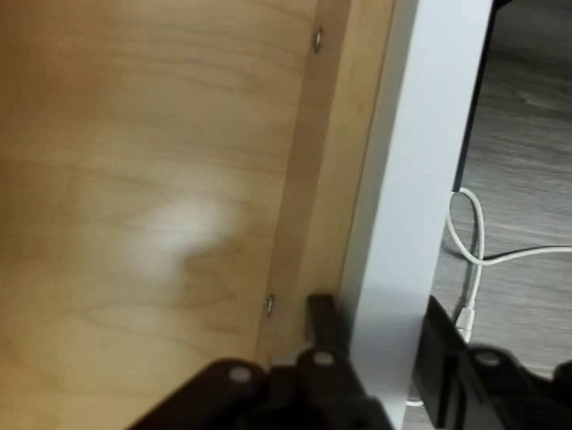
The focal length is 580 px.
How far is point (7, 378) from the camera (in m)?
0.219
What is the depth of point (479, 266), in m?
1.011
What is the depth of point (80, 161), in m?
0.207
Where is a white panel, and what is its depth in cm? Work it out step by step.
Pixel: (414, 166)
Edges: (359, 191), (447, 209)
Size in pixels = √((447 - 359)² + (209 - 191)²) = 90 px
True size ≈ 2.3 cm
Distance from the camera = focal length × true size / size in pixels = 580 × 2.3 / 90 = 14.8 cm
